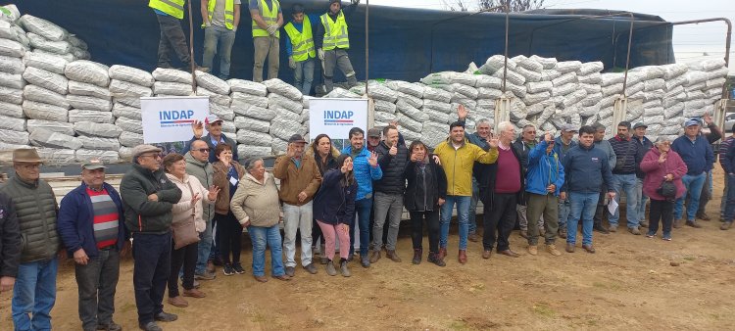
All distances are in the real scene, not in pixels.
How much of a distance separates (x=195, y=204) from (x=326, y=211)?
1404 mm

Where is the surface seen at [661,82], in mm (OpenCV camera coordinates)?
(5167, -1458, 8008)

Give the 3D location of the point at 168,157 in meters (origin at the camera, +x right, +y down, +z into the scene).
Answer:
(-1.67, -0.07, 3.81)

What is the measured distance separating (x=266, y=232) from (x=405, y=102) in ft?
9.29

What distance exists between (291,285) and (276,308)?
56cm

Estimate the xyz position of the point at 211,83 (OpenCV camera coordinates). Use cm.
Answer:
(-189, -99, 549)

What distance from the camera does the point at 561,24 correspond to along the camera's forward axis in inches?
344

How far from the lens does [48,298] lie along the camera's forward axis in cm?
332

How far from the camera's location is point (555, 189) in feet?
18.6

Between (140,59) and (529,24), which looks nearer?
(140,59)

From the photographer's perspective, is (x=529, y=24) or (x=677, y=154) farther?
(x=529, y=24)

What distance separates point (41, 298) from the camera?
10.8ft

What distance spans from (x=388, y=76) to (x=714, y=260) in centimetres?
546

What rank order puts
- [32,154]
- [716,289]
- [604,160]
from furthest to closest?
[604,160] → [716,289] → [32,154]

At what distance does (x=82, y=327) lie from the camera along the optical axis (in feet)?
11.6

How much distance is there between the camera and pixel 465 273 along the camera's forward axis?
5086mm

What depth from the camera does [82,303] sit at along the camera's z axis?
337 centimetres

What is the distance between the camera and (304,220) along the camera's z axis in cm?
485

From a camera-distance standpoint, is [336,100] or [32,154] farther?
[336,100]

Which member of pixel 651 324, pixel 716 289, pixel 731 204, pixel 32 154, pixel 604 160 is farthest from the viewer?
pixel 731 204

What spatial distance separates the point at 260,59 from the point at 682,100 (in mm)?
7435

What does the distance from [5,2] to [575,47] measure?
30.9 ft

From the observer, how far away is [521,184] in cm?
560
